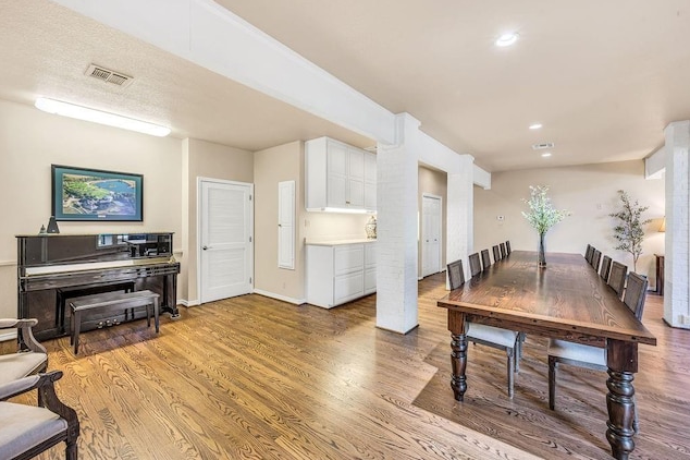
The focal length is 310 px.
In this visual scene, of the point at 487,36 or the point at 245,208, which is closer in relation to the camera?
the point at 487,36

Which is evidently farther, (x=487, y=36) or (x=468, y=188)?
(x=468, y=188)

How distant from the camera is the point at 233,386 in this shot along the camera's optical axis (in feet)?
7.87

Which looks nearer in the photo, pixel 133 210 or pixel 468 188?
pixel 133 210

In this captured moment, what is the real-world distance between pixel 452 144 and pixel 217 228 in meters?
3.98

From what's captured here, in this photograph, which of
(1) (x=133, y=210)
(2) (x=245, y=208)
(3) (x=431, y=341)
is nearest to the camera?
(3) (x=431, y=341)

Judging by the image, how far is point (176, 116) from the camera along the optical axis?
3.60m

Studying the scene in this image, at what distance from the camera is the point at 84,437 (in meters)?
1.83

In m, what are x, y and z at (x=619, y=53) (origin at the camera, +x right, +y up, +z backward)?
(2.04, 1.31, -2.27)

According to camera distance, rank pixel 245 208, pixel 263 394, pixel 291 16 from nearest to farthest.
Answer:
pixel 291 16 → pixel 263 394 → pixel 245 208

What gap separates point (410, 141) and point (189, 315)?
371cm

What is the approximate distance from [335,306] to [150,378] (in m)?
2.52

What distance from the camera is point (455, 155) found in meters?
5.33

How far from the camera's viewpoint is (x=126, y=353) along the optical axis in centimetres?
301

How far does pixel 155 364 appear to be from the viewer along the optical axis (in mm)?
2763

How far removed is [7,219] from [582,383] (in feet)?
18.9

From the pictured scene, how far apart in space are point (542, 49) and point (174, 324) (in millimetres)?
4668

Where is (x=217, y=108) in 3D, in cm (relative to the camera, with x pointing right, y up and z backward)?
(-141, 133, -336)

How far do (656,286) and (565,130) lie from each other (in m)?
3.94

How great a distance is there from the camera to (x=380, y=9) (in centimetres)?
183

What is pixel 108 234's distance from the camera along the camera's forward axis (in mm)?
3796

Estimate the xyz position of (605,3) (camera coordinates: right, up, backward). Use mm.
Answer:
(1500, 1300, -1754)

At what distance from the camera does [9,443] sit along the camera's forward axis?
3.91 feet
